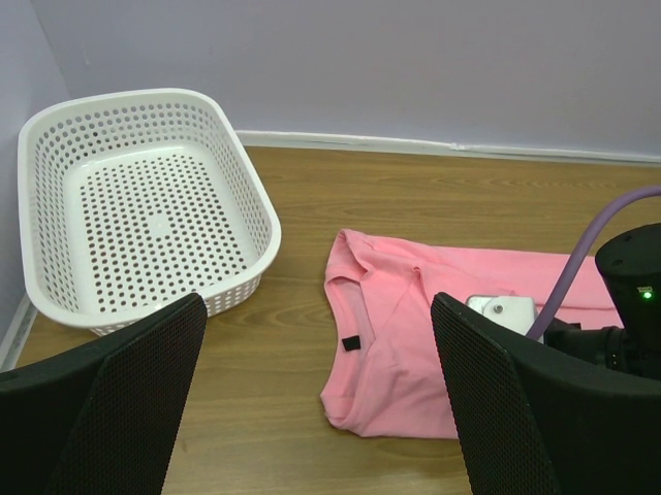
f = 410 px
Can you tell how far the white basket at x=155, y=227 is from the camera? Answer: 51.5 centimetres
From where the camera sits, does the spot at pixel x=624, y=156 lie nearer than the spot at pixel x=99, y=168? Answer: no
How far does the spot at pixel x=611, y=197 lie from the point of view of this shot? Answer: 68.4 centimetres
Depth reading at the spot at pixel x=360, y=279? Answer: 50.3 centimetres
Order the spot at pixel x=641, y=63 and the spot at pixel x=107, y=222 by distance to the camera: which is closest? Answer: the spot at pixel x=107, y=222
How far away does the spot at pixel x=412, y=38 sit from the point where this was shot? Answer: 57.6 centimetres
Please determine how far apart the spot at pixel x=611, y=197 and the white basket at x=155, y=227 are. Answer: 72.7 centimetres
